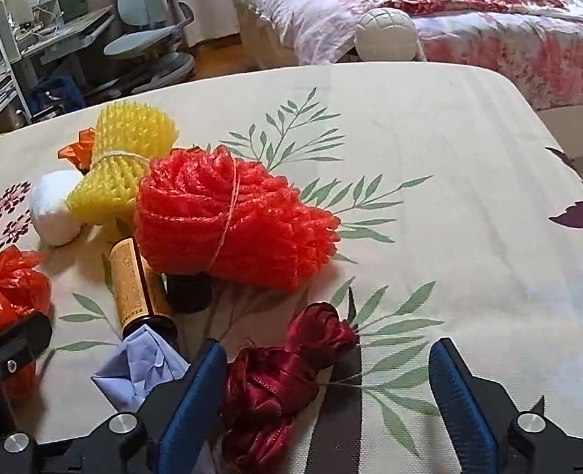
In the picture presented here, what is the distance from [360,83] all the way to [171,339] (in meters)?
0.26

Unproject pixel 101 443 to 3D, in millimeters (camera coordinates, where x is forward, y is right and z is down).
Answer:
(67, -41, 42)

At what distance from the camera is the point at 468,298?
0.493 ft

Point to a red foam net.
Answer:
(227, 220)

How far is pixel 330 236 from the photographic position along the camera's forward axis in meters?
0.16

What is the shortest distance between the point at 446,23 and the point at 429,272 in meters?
0.56

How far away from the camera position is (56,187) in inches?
7.96

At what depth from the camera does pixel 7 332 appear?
129 millimetres

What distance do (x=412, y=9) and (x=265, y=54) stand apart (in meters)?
1.20

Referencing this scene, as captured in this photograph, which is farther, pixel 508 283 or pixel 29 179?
pixel 29 179

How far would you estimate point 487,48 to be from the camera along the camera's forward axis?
21.83 inches

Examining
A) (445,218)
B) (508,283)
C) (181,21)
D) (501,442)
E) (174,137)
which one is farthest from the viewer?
(181,21)

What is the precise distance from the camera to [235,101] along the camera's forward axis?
320 millimetres

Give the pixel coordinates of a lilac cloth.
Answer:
(157, 372)

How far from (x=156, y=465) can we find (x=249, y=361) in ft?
0.19

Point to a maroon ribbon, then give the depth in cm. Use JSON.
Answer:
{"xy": [278, 385], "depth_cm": 11.7}

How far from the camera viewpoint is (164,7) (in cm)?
201.2

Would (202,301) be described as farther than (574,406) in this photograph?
Yes

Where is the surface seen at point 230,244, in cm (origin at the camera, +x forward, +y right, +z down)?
(13.7, -2.2, 0.2)

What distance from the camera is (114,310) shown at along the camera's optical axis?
173 mm
